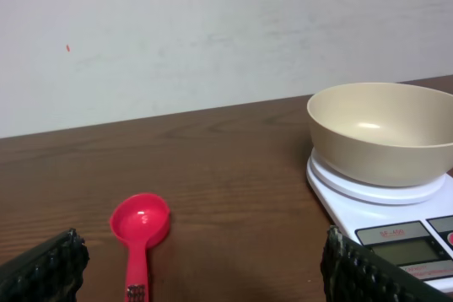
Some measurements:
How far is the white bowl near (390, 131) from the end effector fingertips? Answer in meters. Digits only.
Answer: 0.37
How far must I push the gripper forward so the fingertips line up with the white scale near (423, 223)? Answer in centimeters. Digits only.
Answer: 14
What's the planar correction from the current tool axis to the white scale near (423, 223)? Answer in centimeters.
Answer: 21 to the right, then 11 down
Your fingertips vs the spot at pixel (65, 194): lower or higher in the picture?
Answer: lower
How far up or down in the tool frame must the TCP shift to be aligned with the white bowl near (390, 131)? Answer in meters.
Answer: 0.06 down
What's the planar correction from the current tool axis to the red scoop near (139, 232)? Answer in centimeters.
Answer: 8 to the left, then 15 down
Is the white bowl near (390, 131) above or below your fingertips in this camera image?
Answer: above
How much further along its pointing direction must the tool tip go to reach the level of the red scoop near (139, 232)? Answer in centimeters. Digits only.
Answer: 17
